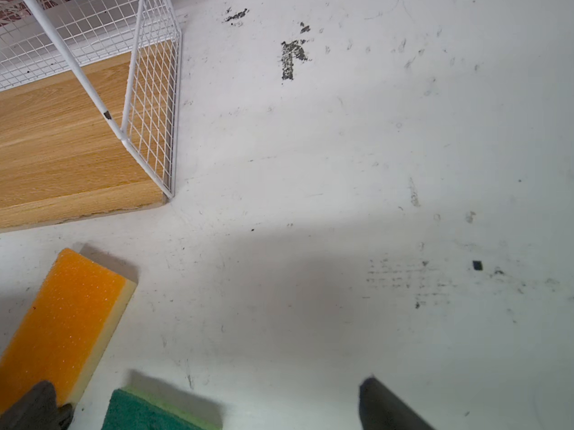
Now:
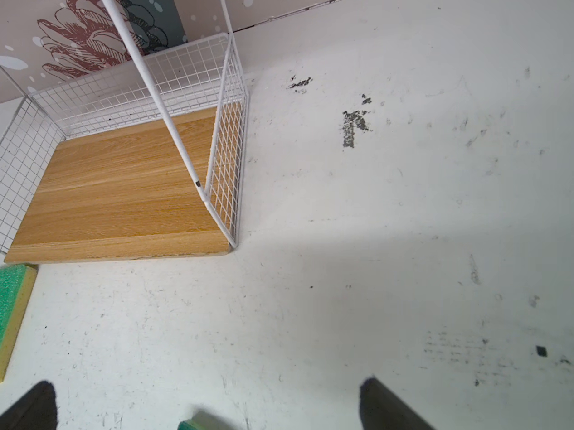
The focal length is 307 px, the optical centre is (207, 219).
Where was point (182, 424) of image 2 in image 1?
[116, 392]
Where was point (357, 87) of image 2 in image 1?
[295, 15]
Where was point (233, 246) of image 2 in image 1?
[169, 196]
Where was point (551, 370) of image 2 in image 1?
[486, 282]
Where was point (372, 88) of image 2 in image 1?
[310, 15]
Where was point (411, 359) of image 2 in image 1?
[354, 290]
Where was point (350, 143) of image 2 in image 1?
[289, 75]
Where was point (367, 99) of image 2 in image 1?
[305, 28]
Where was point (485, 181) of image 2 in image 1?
[424, 101]
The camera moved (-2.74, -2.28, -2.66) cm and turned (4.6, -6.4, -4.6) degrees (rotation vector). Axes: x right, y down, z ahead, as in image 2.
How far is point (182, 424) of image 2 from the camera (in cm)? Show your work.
Same point in image 1: (116, 392)
Lens distortion: small, but non-square pixels can throw off triangulation
Depth: about 22.1 cm
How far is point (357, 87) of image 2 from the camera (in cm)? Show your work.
Same point in image 1: (295, 15)
Lens distortion: small, but non-square pixels can throw off triangulation
Depth: about 33.6 cm
